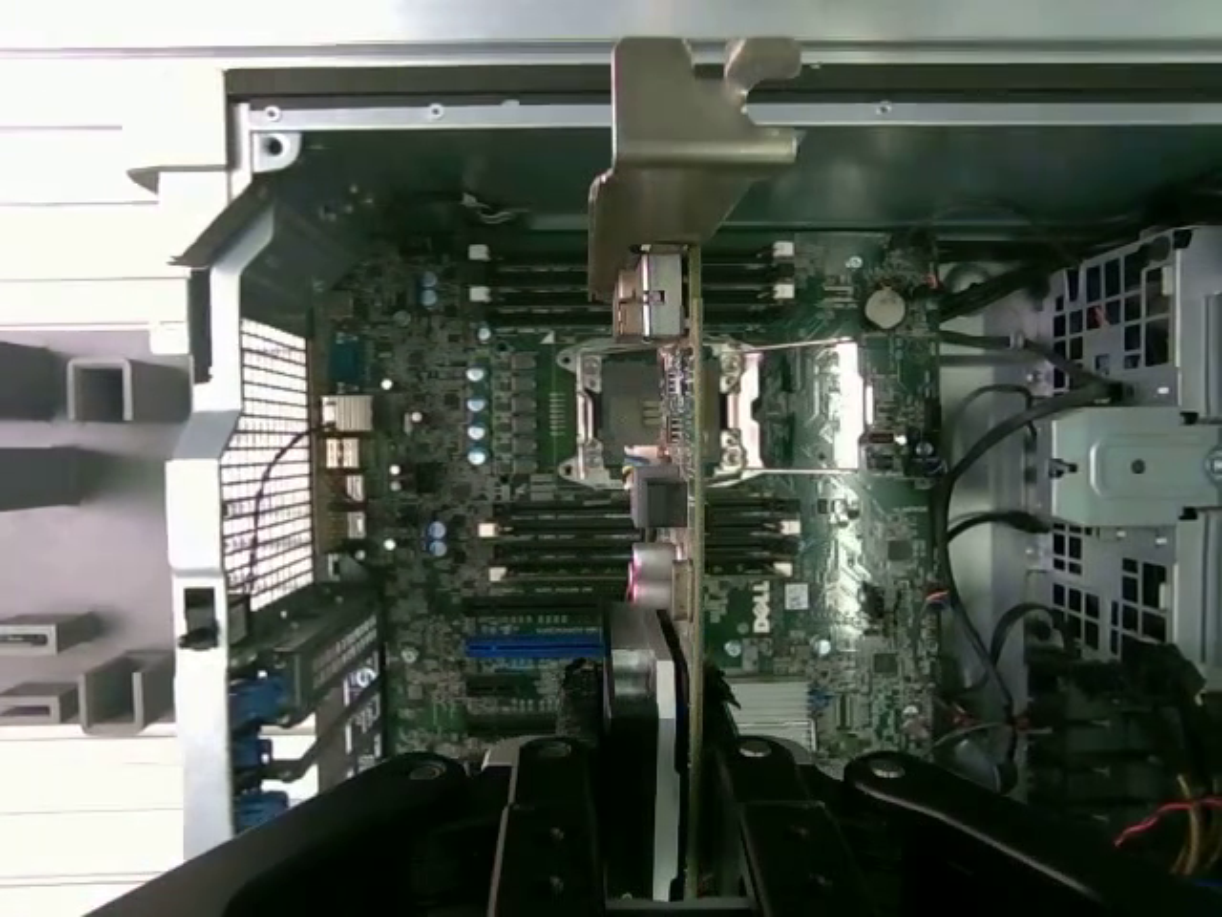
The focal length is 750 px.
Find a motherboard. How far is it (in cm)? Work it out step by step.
Pixel: (489, 419)
Edges: (323, 492), (926, 506)
Apparent size = sqrt((926 - 323)^2 + (506 - 492)^2) = 603 px
Physical size: about 30.0 cm
Depth = focal length * physical size / apparent size = 750 * 30.0 / 603 = 37.3 cm
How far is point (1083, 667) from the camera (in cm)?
31.8
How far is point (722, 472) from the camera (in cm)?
37.7
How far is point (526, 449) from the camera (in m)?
0.375
